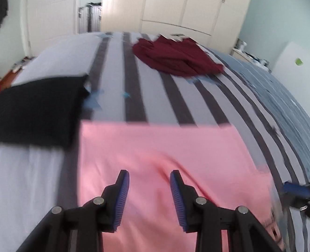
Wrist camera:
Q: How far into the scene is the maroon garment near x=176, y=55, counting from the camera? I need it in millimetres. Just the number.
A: 409
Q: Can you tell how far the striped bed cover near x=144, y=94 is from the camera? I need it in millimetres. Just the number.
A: 311
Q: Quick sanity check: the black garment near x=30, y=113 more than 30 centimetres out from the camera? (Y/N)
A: N
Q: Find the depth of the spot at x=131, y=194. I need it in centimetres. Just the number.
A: 15.6
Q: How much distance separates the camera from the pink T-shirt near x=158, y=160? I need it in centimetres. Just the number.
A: 19.5
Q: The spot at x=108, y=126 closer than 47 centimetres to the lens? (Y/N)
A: Y
